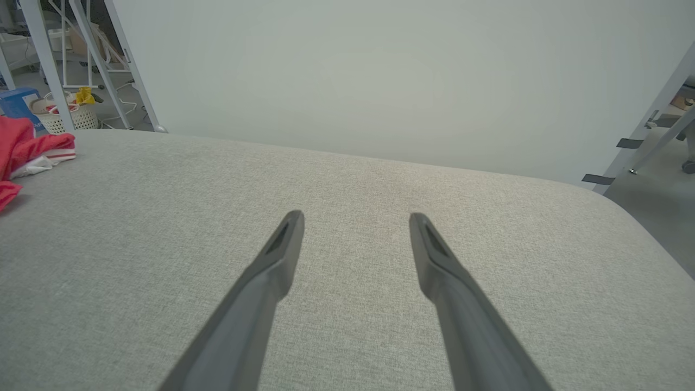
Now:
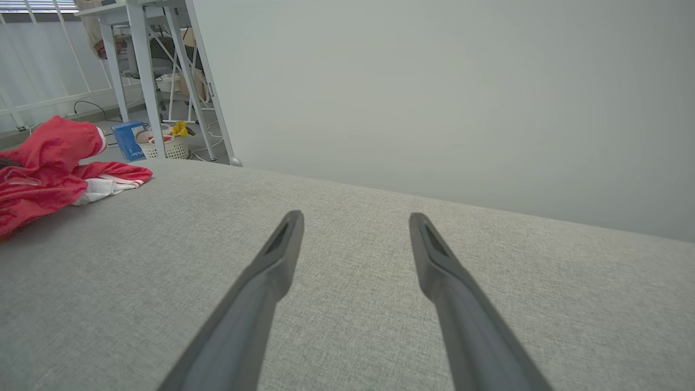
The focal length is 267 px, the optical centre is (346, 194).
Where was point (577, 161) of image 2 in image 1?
[447, 122]
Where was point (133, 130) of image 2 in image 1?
[25, 99]
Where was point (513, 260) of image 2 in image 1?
[385, 187]
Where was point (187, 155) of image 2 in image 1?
[96, 125]
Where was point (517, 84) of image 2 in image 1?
[403, 62]
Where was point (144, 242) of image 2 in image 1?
[106, 198]
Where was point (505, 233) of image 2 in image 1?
[385, 172]
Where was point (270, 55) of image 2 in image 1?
[190, 23]
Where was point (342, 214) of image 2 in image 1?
[271, 167]
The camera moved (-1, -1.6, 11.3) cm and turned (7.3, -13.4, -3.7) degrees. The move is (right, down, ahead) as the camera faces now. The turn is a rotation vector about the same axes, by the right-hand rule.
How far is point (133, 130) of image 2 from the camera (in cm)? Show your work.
Same point in image 1: (25, 99)
Lens distortion: too large to triangulate
Depth by eye ≈ 145.2 cm
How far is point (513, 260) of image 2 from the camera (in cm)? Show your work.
Same point in image 1: (385, 187)
Lens distortion: small
With the camera's turn undone = (385, 187) rotated by (-7.3, 13.4, 3.7) degrees = (452, 227)
Parallax in x = 452 - 513 = -61 px
Pixels from centre = 452 - 346 = 106 px
Depth = (focal length · move right - pixels from centre · move ahead) / parallax = (267 · (-1) - 106 · 11.3) / (-61) = (-267 - 1197.8) / (-61) = -1464.8 / (-61) = 24.0 cm
